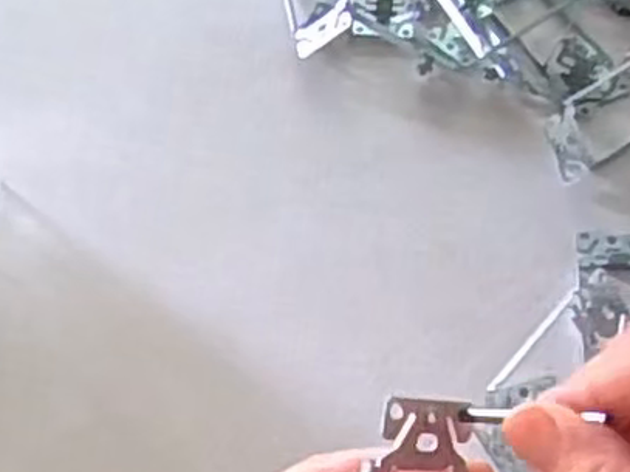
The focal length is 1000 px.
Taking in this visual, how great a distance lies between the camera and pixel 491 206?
50.2 centimetres

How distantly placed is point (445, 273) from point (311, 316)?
0.068 metres

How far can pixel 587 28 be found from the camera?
568 mm

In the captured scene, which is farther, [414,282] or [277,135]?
[277,135]

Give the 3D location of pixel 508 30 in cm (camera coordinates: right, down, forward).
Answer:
(10.6, -11.4, 56.0)

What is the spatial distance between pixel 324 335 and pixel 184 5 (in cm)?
22.6

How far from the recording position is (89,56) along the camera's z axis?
0.544m

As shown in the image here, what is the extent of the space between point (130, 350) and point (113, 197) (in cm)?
8.6

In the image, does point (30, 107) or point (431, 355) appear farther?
point (30, 107)

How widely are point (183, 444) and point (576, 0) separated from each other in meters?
0.336

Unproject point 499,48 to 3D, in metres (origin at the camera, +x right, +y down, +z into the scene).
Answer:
(0.100, -0.102, 0.552)

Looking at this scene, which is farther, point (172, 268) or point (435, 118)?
point (435, 118)

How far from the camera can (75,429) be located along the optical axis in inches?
16.58

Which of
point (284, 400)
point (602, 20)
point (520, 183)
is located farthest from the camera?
point (602, 20)

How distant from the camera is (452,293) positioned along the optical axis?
0.468m

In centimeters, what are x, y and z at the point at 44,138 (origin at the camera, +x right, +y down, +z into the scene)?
(-14.1, -5.1, 50.9)

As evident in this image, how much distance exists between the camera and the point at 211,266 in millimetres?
474

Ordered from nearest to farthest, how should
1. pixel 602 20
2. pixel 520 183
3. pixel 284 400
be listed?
pixel 284 400 → pixel 520 183 → pixel 602 20

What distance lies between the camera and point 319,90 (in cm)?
53.7

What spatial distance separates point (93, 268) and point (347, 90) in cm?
16.9

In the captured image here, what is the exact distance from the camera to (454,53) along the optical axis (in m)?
0.549

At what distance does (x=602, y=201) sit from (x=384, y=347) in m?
0.139

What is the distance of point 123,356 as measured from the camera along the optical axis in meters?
0.445
